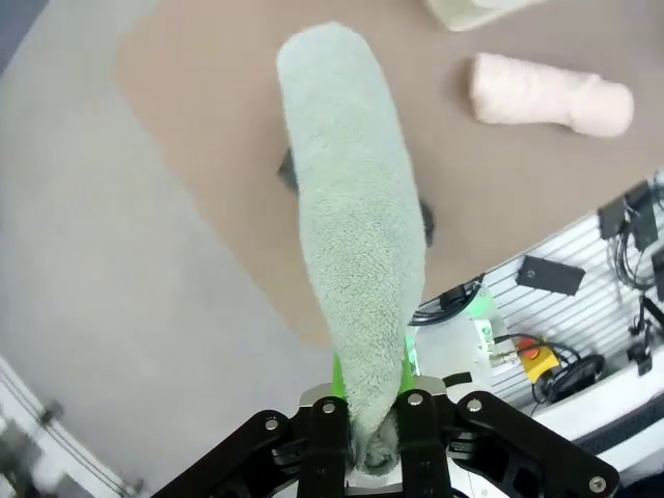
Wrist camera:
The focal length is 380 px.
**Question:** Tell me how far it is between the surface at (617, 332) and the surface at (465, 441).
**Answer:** about 0.908 meters

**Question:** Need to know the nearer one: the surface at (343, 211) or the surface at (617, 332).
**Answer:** the surface at (343, 211)

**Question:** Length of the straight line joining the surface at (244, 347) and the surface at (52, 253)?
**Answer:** about 1.255 meters

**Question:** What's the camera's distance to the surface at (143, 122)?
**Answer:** about 0.497 meters

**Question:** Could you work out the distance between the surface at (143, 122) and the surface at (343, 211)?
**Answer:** about 0.485 meters

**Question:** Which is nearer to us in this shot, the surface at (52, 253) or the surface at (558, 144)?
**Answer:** the surface at (558, 144)

